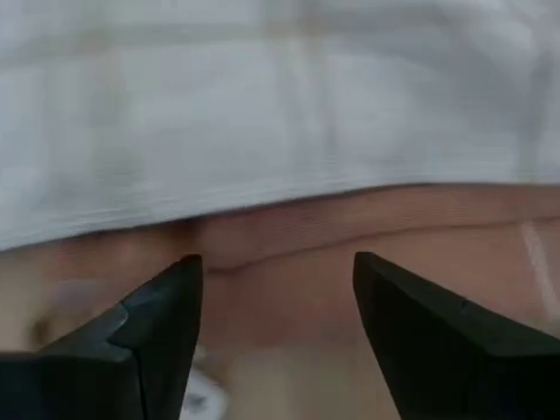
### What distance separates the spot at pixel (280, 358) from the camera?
5 inches.

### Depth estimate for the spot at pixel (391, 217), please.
5 inches.

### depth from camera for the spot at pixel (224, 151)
5 inches.

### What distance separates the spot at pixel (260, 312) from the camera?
5 inches.

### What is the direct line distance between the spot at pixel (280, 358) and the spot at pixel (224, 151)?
3 inches.

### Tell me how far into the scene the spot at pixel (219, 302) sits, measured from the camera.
5 inches.

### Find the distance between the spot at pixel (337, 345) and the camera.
5 inches.

